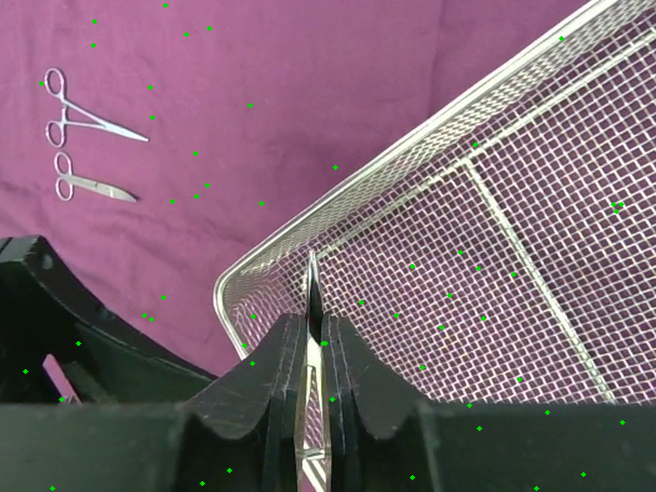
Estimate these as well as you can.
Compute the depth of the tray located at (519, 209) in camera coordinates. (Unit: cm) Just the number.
28.6
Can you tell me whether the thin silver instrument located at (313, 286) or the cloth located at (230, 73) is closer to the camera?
thin silver instrument
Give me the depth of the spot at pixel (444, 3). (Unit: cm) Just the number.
28.6
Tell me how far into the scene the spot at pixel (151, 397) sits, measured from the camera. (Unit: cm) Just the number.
21.5
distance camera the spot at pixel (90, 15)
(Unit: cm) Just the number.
44.3
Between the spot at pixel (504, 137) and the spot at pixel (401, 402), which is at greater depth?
spot at pixel (504, 137)
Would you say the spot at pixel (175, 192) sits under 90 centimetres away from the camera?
Yes.
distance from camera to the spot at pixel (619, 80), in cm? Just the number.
25.1
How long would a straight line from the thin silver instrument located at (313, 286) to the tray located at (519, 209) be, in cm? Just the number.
18.1
